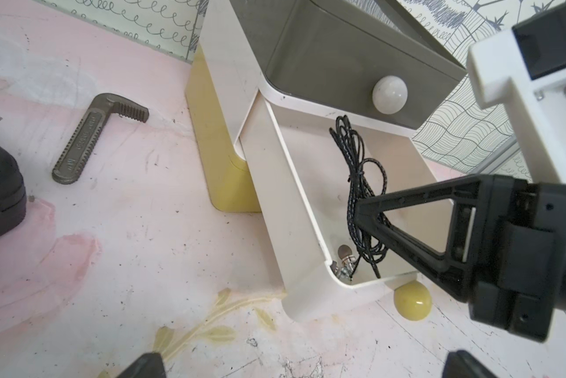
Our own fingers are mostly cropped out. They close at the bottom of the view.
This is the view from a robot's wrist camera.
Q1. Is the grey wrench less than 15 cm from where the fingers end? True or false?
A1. False.

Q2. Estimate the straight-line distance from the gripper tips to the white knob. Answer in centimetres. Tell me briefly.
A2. Close to 21.2 cm.

